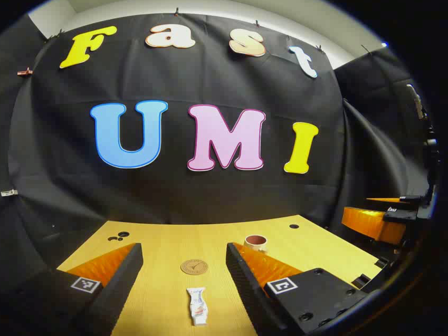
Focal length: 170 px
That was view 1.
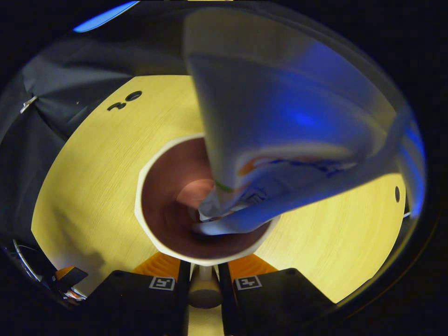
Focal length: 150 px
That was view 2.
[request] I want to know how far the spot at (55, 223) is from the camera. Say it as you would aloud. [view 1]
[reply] Forty-five centimetres.
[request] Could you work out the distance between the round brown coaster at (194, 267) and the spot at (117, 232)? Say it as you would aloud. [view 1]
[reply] Forty-one centimetres.
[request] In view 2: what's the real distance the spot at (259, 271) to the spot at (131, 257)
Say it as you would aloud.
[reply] Twenty centimetres.
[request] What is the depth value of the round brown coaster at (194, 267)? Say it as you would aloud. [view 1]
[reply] Forty-six centimetres.
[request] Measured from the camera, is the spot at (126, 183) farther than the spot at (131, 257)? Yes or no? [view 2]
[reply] Yes.
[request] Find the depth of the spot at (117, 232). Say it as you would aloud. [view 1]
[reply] Fifty-nine centimetres.
